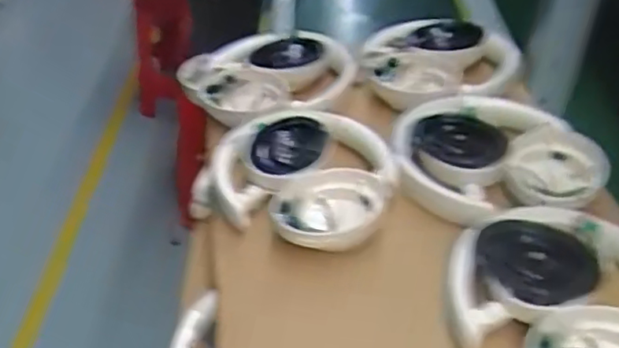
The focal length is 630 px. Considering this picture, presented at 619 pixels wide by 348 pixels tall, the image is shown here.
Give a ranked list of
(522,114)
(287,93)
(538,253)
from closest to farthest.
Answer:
(538,253) → (522,114) → (287,93)

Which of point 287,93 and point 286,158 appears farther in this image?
point 287,93

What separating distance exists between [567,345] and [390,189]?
18.3 cm

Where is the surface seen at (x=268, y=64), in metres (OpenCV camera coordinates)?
(-0.046, -0.124, 0.712)

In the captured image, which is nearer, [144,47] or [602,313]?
[602,313]

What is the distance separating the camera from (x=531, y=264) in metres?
0.45

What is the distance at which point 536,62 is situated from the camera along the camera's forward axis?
27.06 inches

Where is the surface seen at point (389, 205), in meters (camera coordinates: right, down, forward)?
(0.066, 0.027, 0.525)

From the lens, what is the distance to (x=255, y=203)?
53.3cm

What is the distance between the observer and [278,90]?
2.213 feet

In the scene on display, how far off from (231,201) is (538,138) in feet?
0.94

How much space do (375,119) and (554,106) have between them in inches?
8.27

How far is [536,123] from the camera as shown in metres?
0.61

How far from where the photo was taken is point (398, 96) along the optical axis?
650mm

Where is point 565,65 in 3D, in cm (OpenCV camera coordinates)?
(27.2, -11.5, 68.1)

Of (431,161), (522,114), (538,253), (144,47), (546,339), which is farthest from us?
(144,47)

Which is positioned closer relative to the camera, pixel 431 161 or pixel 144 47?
pixel 431 161

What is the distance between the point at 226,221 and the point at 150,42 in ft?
5.97

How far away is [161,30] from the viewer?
2.07 m

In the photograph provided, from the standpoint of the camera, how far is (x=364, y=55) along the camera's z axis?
2.415ft

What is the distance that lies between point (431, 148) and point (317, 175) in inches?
4.21

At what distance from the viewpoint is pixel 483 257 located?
18.03 inches

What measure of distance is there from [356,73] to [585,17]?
0.782ft
